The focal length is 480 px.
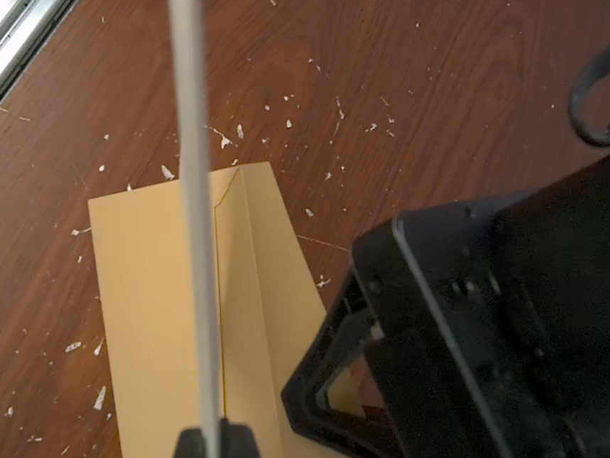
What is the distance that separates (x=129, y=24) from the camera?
12.12 inches

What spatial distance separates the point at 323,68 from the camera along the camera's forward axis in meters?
0.38

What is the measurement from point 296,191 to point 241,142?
0.05 metres

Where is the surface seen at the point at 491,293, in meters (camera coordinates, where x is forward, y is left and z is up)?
(0.127, -0.040, -0.013)

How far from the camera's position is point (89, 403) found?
0.901ft

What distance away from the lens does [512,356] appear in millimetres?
122

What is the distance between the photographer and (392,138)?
41.4 centimetres

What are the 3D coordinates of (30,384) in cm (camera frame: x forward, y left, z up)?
(25.6, 16.0, -8.6)

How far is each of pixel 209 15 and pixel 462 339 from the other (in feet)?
0.96

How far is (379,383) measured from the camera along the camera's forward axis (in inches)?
4.84

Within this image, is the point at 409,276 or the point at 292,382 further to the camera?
the point at 292,382

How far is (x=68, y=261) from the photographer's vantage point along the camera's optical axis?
27.5 centimetres

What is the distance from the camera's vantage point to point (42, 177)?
0.882 ft

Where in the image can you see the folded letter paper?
(193,126)

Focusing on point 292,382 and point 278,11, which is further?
point 278,11

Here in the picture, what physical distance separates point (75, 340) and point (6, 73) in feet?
0.54

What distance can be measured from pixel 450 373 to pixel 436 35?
15.77 inches

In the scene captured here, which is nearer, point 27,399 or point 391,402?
point 391,402
